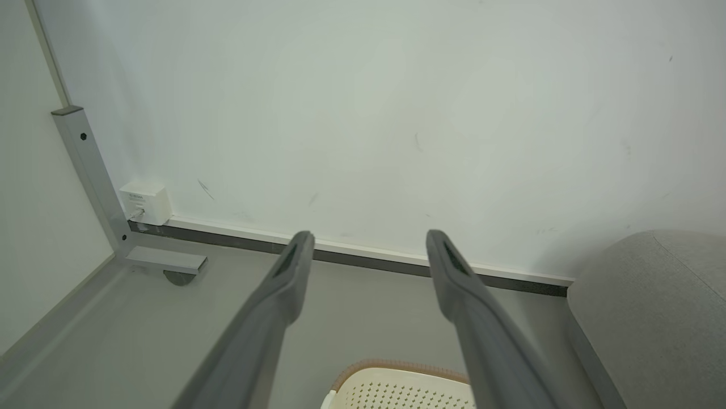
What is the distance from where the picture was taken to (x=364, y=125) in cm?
56.4

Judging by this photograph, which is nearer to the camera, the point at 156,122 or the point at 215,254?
the point at 156,122

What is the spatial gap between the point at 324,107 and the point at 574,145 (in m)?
0.52

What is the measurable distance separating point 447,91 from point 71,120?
2.164 ft

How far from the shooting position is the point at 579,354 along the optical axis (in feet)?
1.92

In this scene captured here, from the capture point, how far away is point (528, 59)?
1.568 feet

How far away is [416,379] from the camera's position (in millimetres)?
418

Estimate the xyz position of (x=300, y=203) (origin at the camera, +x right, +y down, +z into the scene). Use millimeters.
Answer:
(-154, -31, 681)

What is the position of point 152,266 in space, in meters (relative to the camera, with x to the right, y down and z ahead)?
(-0.465, 0.112, 0.598)

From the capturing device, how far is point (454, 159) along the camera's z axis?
590 mm

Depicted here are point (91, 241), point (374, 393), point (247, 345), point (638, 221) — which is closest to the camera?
point (247, 345)

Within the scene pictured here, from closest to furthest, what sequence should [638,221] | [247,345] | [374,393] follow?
[247,345] → [374,393] → [638,221]

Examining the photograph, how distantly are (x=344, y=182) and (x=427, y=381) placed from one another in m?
0.42

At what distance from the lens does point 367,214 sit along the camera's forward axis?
2.249 ft

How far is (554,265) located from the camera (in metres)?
0.74

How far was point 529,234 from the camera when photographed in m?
0.69

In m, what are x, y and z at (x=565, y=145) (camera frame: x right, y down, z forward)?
(0.414, -0.145, 0.555)

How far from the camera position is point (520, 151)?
1.875 ft

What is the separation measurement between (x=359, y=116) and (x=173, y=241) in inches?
23.86

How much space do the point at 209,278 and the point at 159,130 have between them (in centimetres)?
35.9

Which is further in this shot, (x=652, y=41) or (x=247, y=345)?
(x=652, y=41)

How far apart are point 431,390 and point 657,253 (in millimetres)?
465
